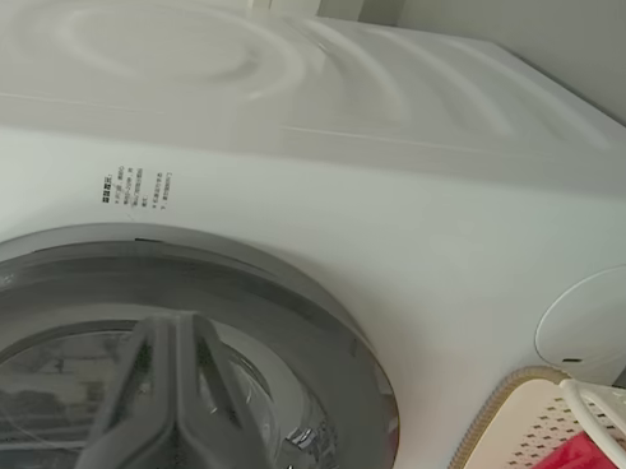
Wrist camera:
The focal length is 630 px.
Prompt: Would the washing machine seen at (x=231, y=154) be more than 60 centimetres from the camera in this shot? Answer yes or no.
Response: No

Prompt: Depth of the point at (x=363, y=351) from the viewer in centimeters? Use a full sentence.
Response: From the viewpoint of this photo, the point at (x=363, y=351) is 47.3 centimetres away.

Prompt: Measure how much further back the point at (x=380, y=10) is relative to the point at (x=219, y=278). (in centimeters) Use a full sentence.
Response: Compared with the point at (x=219, y=278), the point at (x=380, y=10) is farther from the lens by 87.2 centimetres.

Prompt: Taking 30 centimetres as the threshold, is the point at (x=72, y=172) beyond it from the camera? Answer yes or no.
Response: Yes

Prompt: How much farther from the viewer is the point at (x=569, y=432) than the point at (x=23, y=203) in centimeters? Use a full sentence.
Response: Along the optical axis, the point at (x=569, y=432) lies beyond the point at (x=23, y=203) by 18.3 centimetres.

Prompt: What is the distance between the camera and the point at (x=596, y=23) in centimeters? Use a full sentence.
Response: Along the camera's viewing axis, the point at (x=596, y=23) is 81.8 centimetres out.

